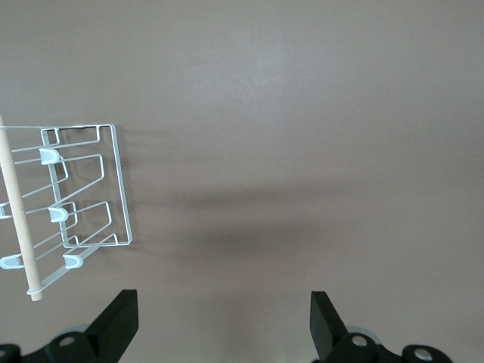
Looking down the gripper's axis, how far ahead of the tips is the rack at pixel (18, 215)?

0.219 meters.

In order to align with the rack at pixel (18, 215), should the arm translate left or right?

Left, as far as I can tell.

